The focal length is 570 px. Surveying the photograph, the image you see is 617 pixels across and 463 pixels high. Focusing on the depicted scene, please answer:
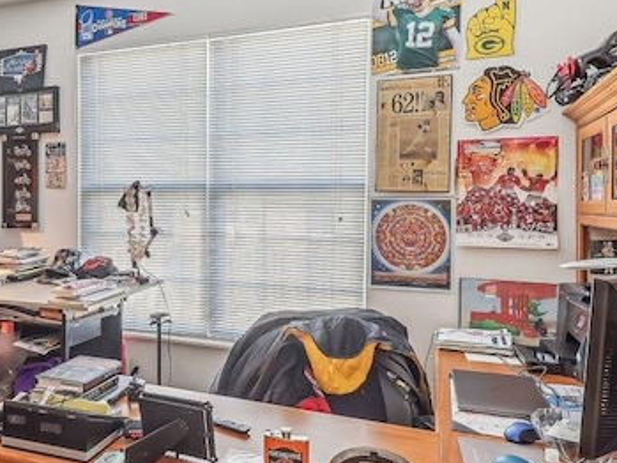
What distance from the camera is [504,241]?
299 cm

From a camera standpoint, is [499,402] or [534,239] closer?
[499,402]

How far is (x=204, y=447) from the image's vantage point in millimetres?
1324

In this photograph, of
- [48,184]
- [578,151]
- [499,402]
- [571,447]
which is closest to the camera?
[571,447]

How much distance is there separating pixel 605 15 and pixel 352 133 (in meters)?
1.24

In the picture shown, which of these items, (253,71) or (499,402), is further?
(253,71)

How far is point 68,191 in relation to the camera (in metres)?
3.63

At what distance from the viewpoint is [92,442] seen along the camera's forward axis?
1293mm

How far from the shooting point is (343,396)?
6.97 ft

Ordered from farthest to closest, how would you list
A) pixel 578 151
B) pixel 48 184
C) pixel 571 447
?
pixel 48 184 → pixel 578 151 → pixel 571 447

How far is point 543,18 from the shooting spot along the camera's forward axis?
2948 millimetres

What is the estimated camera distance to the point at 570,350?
7.78 ft

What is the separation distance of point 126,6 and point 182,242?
1.54m

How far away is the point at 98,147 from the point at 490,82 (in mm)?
2334

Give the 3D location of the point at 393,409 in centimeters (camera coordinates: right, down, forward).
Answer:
(29, 64, 212)

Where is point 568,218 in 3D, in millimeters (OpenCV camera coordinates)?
(1201, -59, 2922)

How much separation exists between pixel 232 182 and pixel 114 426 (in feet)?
7.01

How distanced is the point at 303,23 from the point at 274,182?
2.92ft

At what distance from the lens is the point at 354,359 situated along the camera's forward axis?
2112 millimetres

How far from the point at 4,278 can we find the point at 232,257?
132cm

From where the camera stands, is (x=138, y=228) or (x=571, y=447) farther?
(x=138, y=228)

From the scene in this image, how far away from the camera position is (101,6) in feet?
11.5

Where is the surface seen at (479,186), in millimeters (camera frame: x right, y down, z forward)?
(833, -222, 3021)
